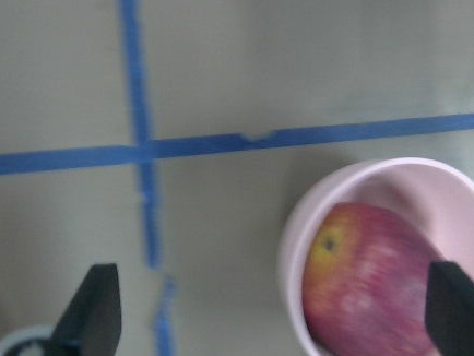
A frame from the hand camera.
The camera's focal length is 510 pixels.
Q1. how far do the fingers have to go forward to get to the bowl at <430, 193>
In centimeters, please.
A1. about 12.8 centimeters

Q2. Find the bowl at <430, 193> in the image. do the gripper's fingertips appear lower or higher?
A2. lower

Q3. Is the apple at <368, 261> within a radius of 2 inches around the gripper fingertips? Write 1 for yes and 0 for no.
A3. 0

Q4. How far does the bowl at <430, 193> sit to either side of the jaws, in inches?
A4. right 3.7 inches

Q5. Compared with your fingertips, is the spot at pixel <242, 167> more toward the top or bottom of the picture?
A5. top

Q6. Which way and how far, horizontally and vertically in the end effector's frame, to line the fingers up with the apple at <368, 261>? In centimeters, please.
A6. right 4.9 centimeters / down 2.6 centimeters

